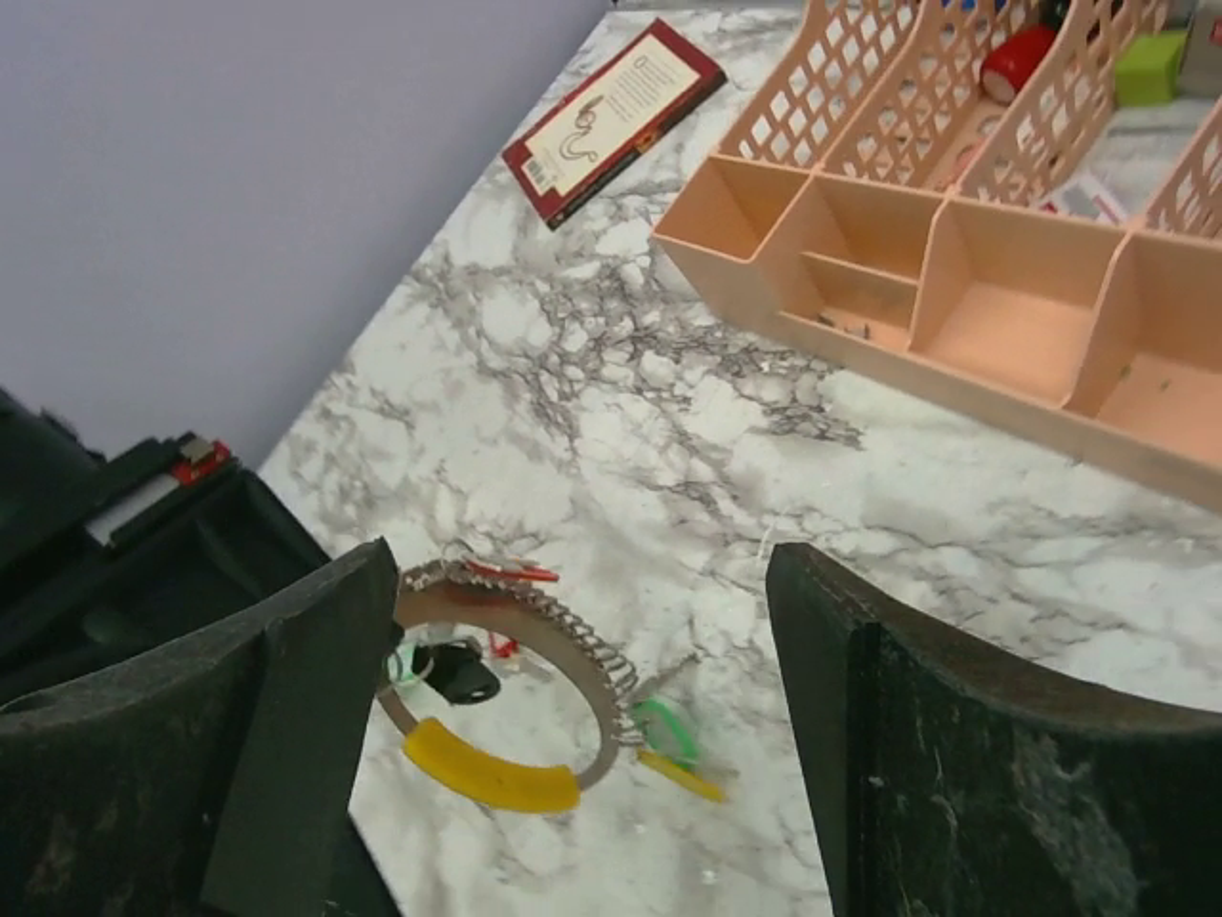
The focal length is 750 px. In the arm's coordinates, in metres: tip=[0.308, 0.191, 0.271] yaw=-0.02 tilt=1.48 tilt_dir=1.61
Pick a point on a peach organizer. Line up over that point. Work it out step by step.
Peach organizer: pixel (860, 228)
Spot straight below the gripper: (905, 770)
Error right in the image ~ 0.050 m (measured parallel to the ground, though from here the point appears left of the landing spot)
Error up in the image ~ 0.269 m
Image right, in the arm's axes = (cos(yaw), sin(yaw)) = (cos(-0.02), sin(-0.02)) = (1.000, -0.020)
Image up, in the arm's axes = (-sin(yaw), cos(yaw)) = (0.020, 1.000)
Move = error right * image right + error up * image up = 0.050 * (1.000, -0.020) + 0.269 * (0.020, 1.000) = (0.055, 0.268) m
Goal = tip + move = (0.308, 0.191) + (0.055, 0.268) = (0.363, 0.459) m
Length of the move = sqrt(0.055**2 + 0.268**2) = 0.274 m
Lined up to begin with (within 0.02 m)? 0.274 >= 0.02, so no
